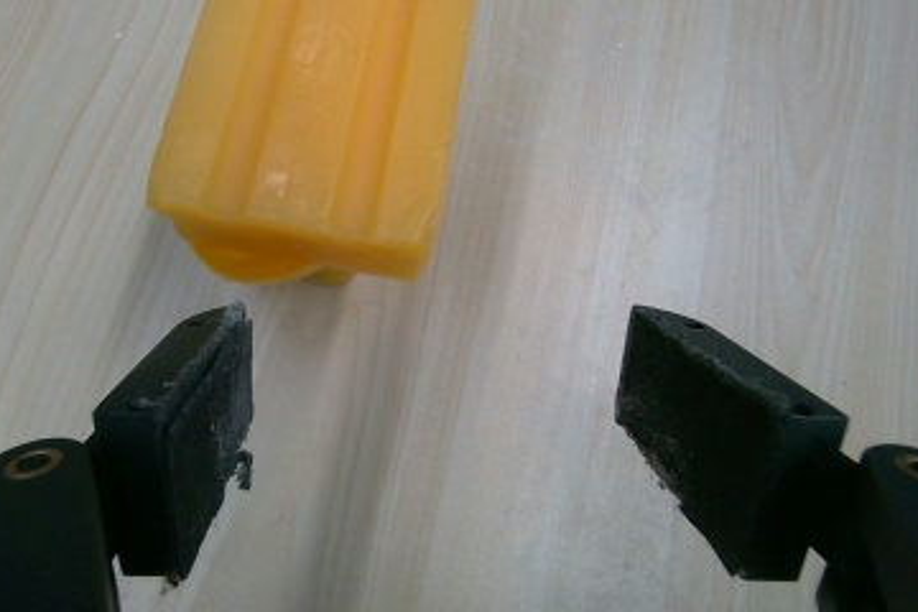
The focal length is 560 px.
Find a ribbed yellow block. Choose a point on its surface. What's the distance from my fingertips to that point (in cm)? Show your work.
Where the fingertips would meet: pixel (434, 343), depth ≈ 11.4 cm
Ribbed yellow block: pixel (299, 172), depth ≈ 13.1 cm
Forward = object depth − fingertip depth = 13.1 − 11.4 = 1.7 cm
Right of the fingertips ≈ -3.0 cm
Down from the fingertips ≈ -3.9 cm
Total distance = √(forward² + right² + down²) = √(1.7² + (-3.0)² + (-3.9)²) = 5.2 cm
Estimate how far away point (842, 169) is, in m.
0.227
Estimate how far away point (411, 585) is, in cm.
19.0
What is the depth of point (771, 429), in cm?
6.7
